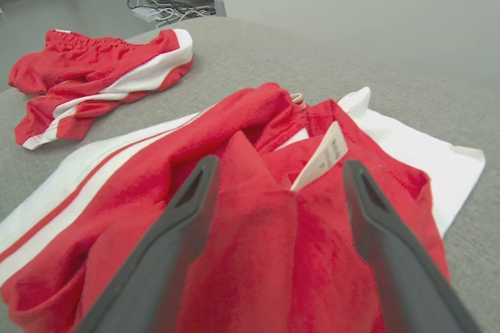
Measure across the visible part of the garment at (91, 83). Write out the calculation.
Physical size: about 17.4 cm
Edges: (21, 92), (185, 73)
Size in pixels = sqrt((185 - 21)^2 + (92 - 73)^2) = 165 px
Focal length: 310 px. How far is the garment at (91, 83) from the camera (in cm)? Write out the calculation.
Distance = focal length * physical size / size in pixels = 310 * 17.4 / 165 = 32.7 cm
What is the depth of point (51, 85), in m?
0.309
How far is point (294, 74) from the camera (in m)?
0.325
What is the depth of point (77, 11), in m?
1.904
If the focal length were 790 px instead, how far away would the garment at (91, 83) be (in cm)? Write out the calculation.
Distance = focal length * physical size / size in pixels = 790 * 17.4 / 165 = 83.3 cm
